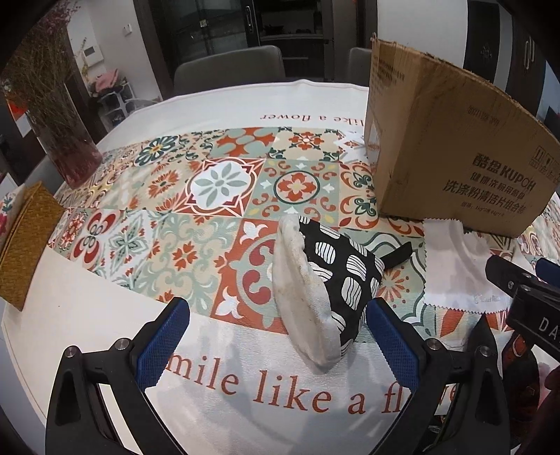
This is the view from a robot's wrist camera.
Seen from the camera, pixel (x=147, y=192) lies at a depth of 264 millimeters.
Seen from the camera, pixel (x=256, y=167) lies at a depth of 259 millimeters.
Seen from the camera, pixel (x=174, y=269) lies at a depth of 188 millimeters.
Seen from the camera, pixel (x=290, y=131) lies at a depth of 304 millimeters.
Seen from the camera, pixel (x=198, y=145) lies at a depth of 314 millimeters.
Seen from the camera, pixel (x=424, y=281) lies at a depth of 154 millimeters.
